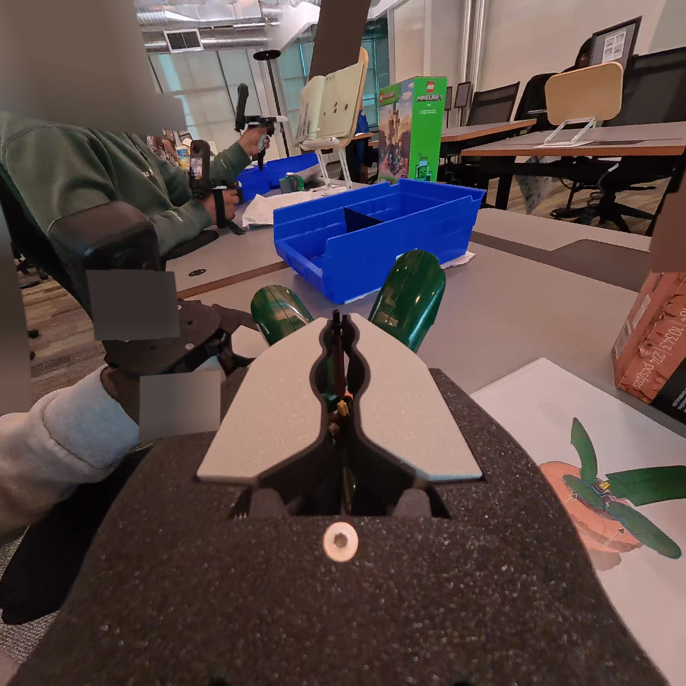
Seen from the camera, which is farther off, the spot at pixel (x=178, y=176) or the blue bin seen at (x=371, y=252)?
The spot at pixel (x=178, y=176)

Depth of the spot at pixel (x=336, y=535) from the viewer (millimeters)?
Roughly 52 millimeters

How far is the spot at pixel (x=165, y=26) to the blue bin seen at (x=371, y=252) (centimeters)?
Roughly 720.2 centimeters

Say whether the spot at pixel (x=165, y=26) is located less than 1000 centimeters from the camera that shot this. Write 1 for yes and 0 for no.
1

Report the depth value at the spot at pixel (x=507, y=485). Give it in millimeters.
Roughly 62 millimeters

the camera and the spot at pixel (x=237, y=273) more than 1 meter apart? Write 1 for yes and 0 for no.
0

